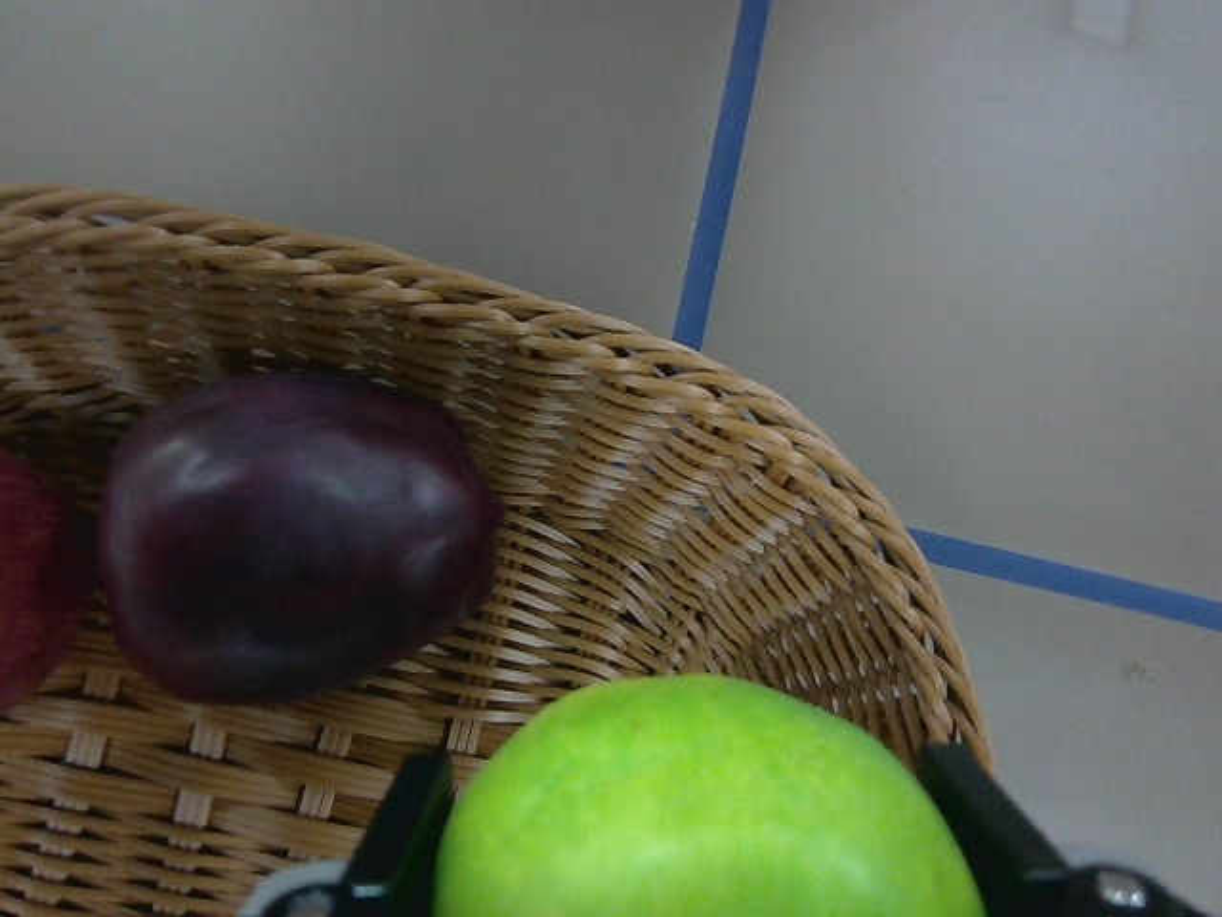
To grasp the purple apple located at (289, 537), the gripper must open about 0.092 meters.
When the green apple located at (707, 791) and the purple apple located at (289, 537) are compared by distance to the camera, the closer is the green apple.
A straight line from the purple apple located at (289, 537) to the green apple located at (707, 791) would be 0.109 meters long.
